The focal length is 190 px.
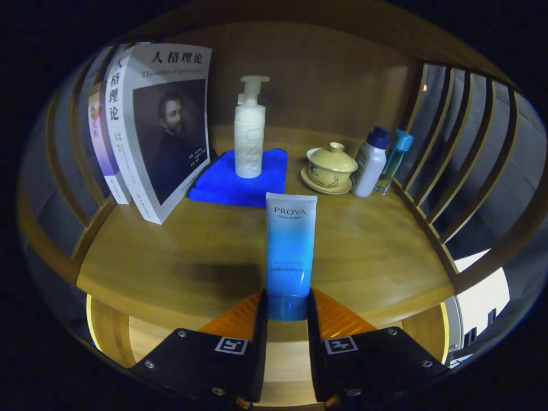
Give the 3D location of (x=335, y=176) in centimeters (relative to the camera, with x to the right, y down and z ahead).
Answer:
(9.1, -5.0, 26.3)

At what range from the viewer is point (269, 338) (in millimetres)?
127

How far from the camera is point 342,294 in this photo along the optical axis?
166mm

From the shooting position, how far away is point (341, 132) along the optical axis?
33.7 centimetres

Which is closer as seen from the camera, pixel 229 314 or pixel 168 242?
pixel 229 314

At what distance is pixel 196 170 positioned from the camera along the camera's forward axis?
289 mm

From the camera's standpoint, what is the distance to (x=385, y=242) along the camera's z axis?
0.23 meters

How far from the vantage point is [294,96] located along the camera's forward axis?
0.931ft

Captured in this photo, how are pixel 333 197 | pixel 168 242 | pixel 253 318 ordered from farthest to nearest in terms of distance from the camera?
pixel 333 197 > pixel 168 242 > pixel 253 318

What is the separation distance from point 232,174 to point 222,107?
0.518 ft

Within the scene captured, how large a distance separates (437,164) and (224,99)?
1.300 feet

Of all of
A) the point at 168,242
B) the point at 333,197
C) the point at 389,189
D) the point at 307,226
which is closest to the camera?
the point at 307,226

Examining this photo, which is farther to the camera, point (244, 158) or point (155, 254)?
point (244, 158)

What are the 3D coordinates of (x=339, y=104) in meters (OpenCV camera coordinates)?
(0.120, -0.222, 0.291)

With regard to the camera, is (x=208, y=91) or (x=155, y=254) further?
(x=208, y=91)

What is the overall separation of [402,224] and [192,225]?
0.32 m

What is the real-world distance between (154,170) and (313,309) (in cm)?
22.3

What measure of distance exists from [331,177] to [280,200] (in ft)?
0.57

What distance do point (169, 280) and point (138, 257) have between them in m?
0.06

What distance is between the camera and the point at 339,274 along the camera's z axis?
0.18 m

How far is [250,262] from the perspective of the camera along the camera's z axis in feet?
0.63

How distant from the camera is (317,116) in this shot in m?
0.31

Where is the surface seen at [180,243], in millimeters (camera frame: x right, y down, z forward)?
(-113, 51, 201)
